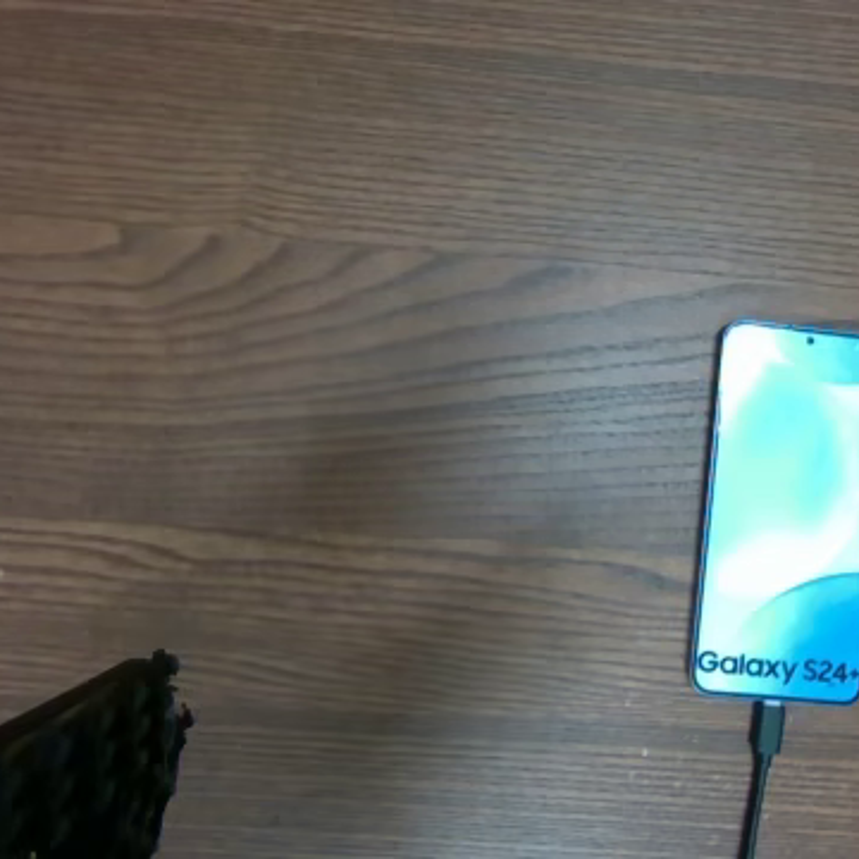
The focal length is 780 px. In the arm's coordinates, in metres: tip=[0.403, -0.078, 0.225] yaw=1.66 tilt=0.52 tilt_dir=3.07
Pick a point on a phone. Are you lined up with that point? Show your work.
Phone: pixel (802, 380)
Going straight down, the gripper lands at: (492, 540)
Gap right in the image ≈ 0.130 m
Gap up in the image ≈ 0.070 m
Image right, in the arm's axes = (cos(yaw), sin(yaw)) = (cos(1.66), sin(1.66)) = (-0.089, 0.996)
Image up, in the arm's axes = (-sin(yaw), cos(yaw)) = (-0.996, -0.089)
Move = gap right × image right + gap up × image up = 0.130 × (-0.089, 0.996) + 0.070 × (-0.996, -0.089) = (-0.081, 0.123) m
Target = tip + move = (0.403, -0.078) + (-0.081, 0.123) = (0.322, 0.045) m
Length of the move = √((-0.081)² + 0.123²) = 0.147 m
Lined up (within 0.02 m)? 0.147 ≥ 0.02, so no
